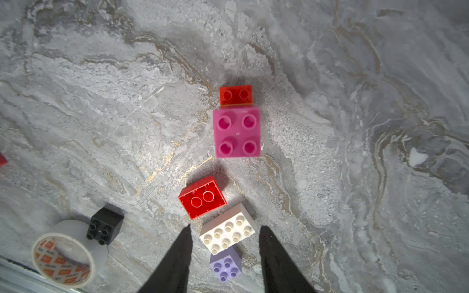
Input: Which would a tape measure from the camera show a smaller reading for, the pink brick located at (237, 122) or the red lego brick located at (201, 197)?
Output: the pink brick
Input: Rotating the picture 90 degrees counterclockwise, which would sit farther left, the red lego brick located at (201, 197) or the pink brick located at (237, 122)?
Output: the pink brick
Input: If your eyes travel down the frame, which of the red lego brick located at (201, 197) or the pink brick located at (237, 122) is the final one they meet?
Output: the red lego brick
